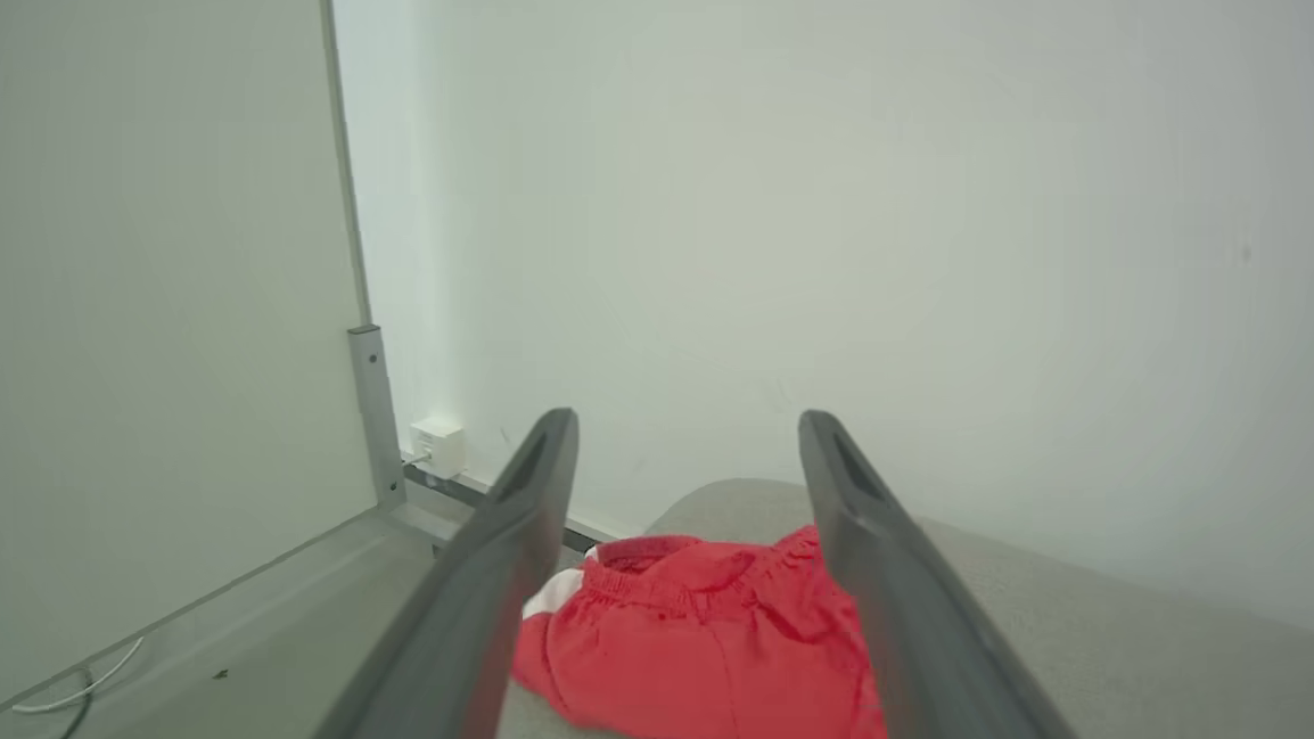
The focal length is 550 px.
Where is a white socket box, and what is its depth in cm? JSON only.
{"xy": [437, 446], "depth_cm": 93.7}
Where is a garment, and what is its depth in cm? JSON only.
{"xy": [703, 659], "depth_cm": 27.5}
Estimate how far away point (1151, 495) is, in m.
0.52
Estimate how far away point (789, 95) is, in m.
0.57
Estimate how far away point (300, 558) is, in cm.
87.4
